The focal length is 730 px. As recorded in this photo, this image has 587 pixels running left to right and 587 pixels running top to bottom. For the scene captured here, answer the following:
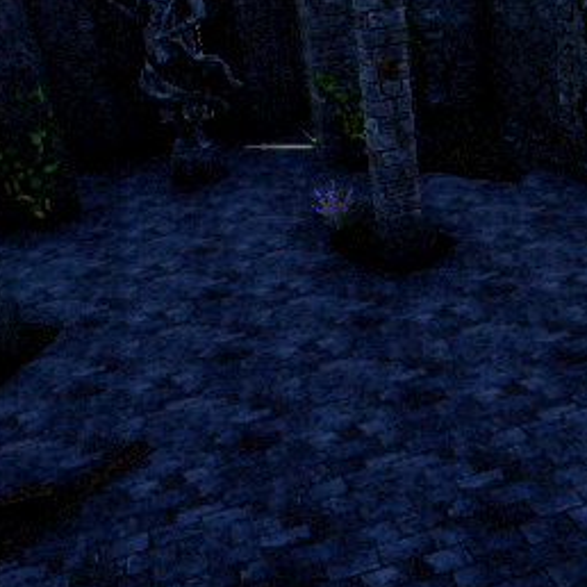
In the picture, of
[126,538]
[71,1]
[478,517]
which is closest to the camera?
[478,517]

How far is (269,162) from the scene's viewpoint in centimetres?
1387

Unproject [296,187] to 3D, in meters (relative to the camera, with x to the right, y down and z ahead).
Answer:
(0.07, -1.85, 12.28)

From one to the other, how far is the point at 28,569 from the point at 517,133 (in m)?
10.1

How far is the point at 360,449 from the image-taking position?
240 inches

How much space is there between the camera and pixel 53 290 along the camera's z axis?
32.5 feet

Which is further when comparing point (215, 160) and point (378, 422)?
point (215, 160)

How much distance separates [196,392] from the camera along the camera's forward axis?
7.20 metres

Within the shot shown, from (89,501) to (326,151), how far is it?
8.28 metres

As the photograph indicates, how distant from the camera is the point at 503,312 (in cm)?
764

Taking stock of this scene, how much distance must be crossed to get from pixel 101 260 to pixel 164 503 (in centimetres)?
546

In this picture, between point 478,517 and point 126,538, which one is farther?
point 126,538

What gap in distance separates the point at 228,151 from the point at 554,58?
22.6 ft

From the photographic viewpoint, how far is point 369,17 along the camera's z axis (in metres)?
7.61

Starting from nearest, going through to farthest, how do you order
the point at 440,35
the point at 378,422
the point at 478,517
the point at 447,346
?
the point at 478,517 < the point at 378,422 < the point at 447,346 < the point at 440,35

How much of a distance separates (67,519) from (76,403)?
163 cm

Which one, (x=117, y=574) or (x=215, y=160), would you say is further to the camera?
(x=215, y=160)

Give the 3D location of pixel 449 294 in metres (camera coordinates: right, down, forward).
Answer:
(1.76, -0.02, 8.17)

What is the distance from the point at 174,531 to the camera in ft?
18.4

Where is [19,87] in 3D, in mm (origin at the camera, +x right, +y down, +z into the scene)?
(-4318, -3293, 11311)

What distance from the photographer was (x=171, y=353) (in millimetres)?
7926

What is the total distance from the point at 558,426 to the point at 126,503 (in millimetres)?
3485

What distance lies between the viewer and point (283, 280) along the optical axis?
911 cm
